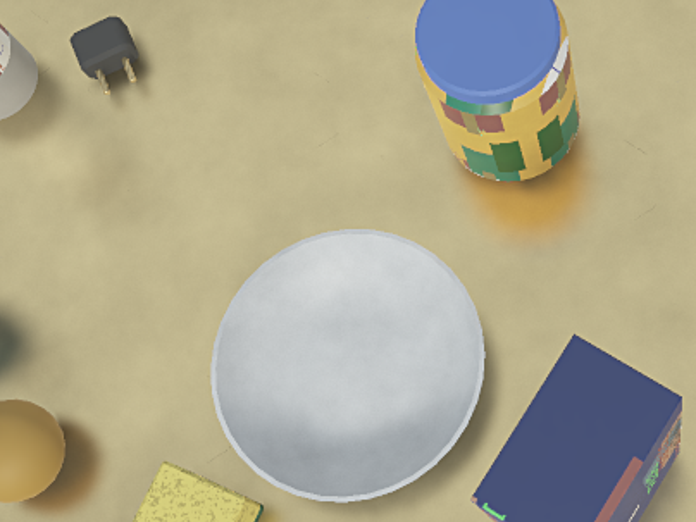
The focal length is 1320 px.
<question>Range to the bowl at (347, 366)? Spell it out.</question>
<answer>thirty-two inches</answer>
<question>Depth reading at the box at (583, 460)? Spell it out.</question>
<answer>twenty-four inches</answer>
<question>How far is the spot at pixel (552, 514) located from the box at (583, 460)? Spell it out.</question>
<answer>one inch</answer>
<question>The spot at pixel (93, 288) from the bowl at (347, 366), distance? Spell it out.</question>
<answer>seven inches</answer>
